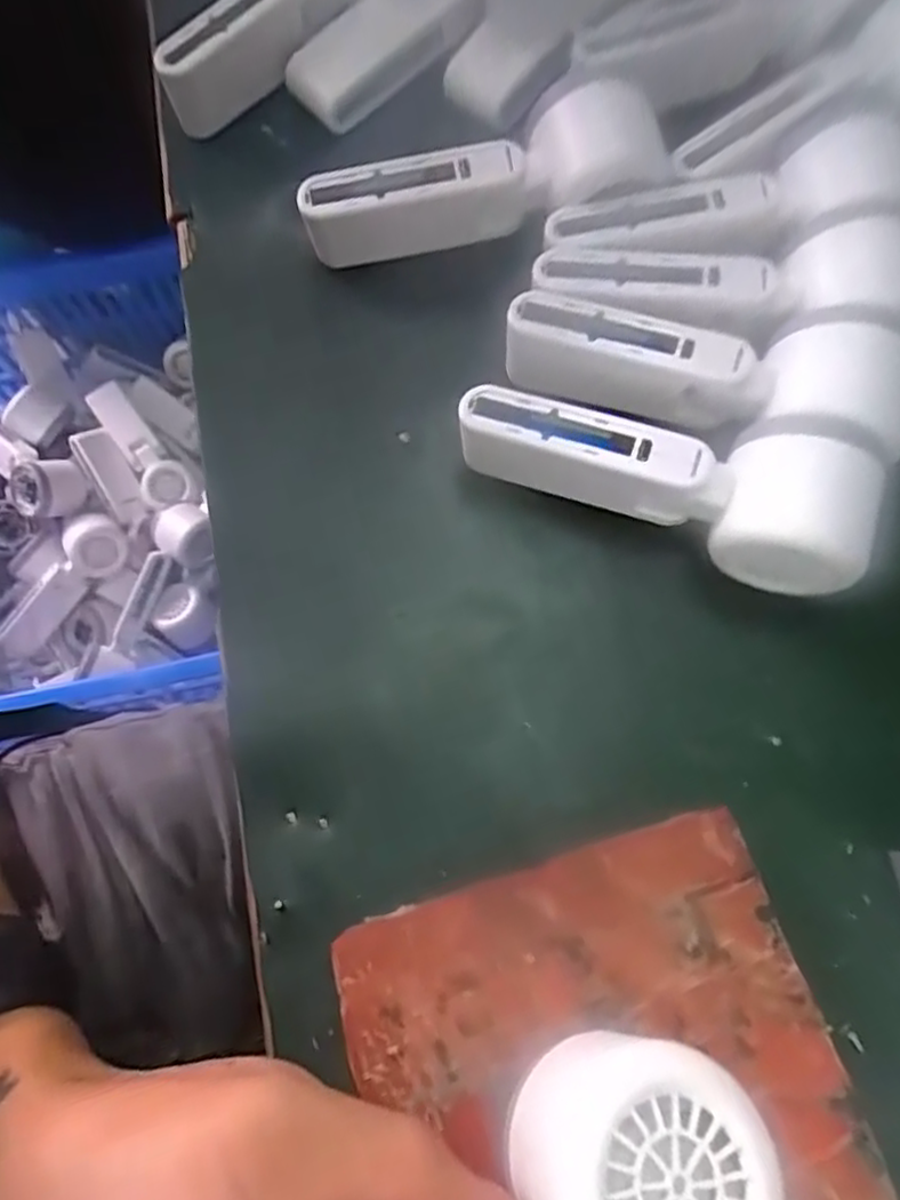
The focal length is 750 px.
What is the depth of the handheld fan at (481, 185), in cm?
34.0
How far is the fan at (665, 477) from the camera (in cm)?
30.1
